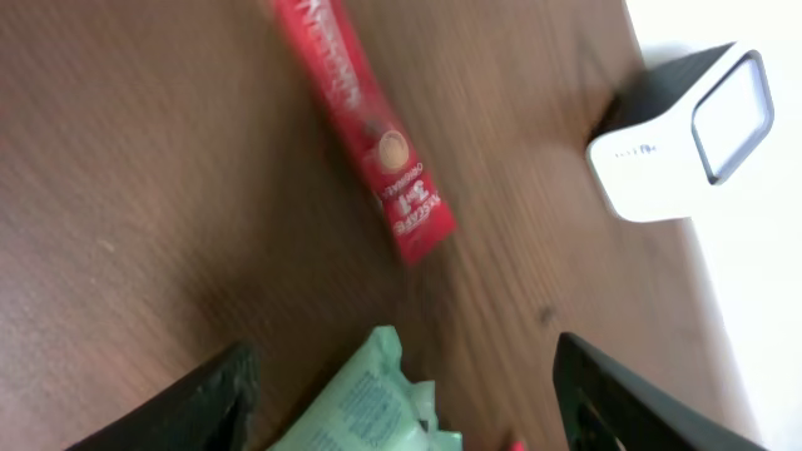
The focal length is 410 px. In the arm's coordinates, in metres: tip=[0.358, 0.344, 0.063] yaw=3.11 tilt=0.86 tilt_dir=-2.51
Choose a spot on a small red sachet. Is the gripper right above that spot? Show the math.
Small red sachet: at (323, 41)
Going straight down, the gripper lands at: (265, 326)
Error right in the image ≈ 0.020 m
Error up in the image ≈ 0.113 m
Image right, in the arm's axes = (cos(yaw), sin(yaw)) = (cos(3.11), sin(3.11)) = (-1.000, 0.032)
Image up, in the arm's axes = (-sin(yaw), cos(yaw)) = (-0.032, -1.000)
Move = error right × image right + error up × image up = 0.020 × (-1.000, 0.032) + 0.113 × (-0.032, -1.000) = (-0.024, -0.112) m
Target = tip + move = (0.358, 0.344) + (-0.024, -0.112) = (0.334, 0.232) m
Length of the move = √((-0.024)² + (-0.112)²) = 0.115 m
Lined up (within 0.02 m)? 0.115 ≥ 0.02, so no
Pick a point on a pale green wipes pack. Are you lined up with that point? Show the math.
Pale green wipes pack: at (369, 414)
Going straight down, the gripper lands at: (265, 326)
Error right in the image ≈ 0.031 m
Error up in the image ≈ -0.032 m
Image right, in the arm's axes = (cos(yaw), sin(yaw)) = (cos(3.11), sin(3.11)) = (-1.000, 0.032)
Image up, in the arm's axes = (-sin(yaw), cos(yaw)) = (-0.032, -1.000)
Move = error right × image right + error up × image up = 0.031 × (-1.000, 0.032) + (-0.032) × (-0.032, -1.000) = (-0.030, 0.033) m
Target = tip + move = (0.358, 0.344) + (-0.030, 0.033) = (0.328, 0.377) m
Length of the move = √((-0.030)² + 0.033²) = 0.045 m
Lined up (within 0.02 m)? 0.045 ≥ 0.02, so no
